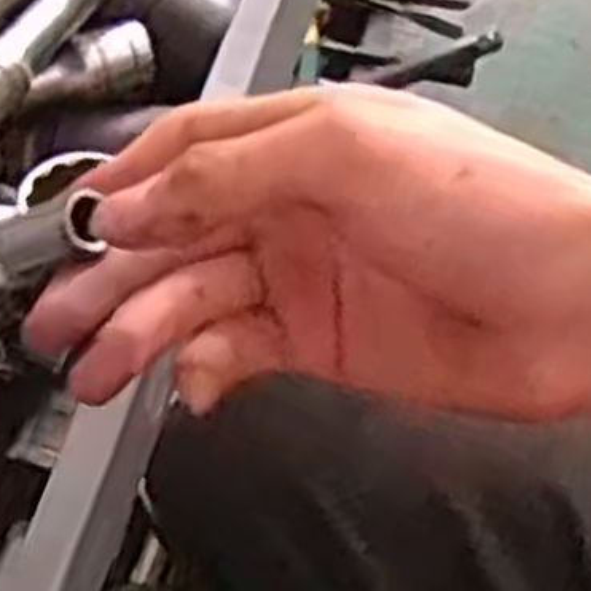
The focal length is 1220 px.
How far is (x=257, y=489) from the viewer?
52.5 cm

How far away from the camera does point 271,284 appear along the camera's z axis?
31.0 cm

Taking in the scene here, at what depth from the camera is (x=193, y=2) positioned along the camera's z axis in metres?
0.42

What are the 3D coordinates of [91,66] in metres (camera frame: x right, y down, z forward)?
(-0.066, -0.075, 0.392)

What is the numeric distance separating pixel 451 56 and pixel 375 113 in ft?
1.70

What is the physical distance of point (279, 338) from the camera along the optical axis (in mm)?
312

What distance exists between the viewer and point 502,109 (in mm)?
947

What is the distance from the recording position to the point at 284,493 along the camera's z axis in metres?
0.52

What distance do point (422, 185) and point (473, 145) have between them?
18 millimetres

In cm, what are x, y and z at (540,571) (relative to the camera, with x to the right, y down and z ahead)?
(9.2, 10.5, 48.7)

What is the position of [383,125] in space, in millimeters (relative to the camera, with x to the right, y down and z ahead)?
(18, -36, 263)

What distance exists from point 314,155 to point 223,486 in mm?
297

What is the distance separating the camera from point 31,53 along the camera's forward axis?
372mm

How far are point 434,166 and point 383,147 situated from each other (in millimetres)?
11

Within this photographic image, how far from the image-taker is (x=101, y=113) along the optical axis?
395mm

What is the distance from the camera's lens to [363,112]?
0.26 m
